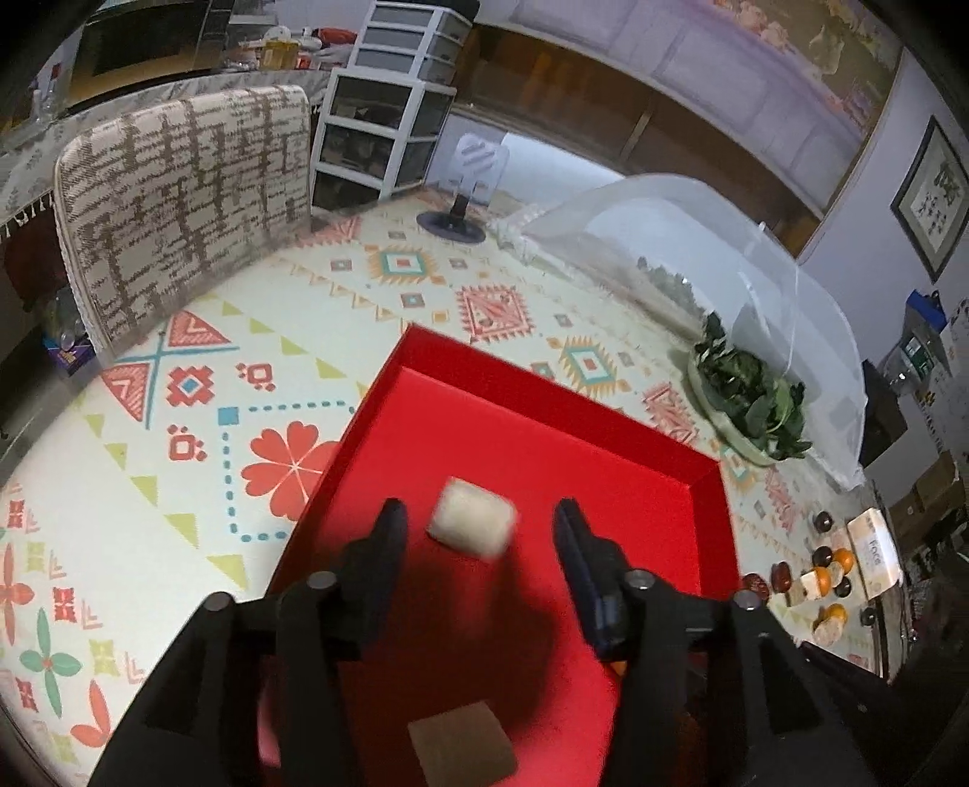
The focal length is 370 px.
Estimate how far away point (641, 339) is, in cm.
38.5
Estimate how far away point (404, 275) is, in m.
0.298
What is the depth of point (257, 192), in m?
0.387
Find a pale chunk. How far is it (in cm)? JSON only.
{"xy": [474, 524], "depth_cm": 15.0}
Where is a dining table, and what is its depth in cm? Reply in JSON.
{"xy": [182, 436], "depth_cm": 14.6}
